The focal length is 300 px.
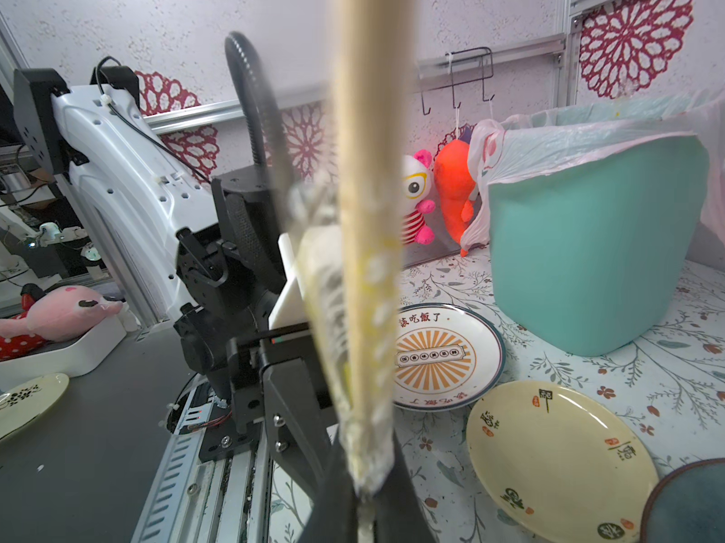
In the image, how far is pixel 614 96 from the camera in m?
0.60

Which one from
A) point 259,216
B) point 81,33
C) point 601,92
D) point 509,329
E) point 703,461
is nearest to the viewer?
point 259,216

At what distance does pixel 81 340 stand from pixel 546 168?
778 millimetres

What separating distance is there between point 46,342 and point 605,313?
0.91 metres

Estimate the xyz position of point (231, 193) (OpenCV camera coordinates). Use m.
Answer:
(-0.083, -0.046, 0.193)

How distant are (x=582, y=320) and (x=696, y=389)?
0.396 ft

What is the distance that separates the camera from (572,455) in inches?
11.45

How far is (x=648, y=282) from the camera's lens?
0.34 metres

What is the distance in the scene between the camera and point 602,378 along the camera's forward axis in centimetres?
35.8

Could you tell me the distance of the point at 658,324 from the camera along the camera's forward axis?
0.41 m

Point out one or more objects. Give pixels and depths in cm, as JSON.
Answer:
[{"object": "crinkled plastic sleeve", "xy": [370, 451], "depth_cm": 7.1}]

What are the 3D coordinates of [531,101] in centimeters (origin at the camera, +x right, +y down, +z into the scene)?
(38.9, -36.5, 68.6)

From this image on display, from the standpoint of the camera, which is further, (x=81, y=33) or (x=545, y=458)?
(x=81, y=33)

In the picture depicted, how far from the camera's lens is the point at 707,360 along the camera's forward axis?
35.0 centimetres

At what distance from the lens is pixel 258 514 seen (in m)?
0.31

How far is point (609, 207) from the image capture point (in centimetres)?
28.8

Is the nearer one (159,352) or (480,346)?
(480,346)

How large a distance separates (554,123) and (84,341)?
880 millimetres
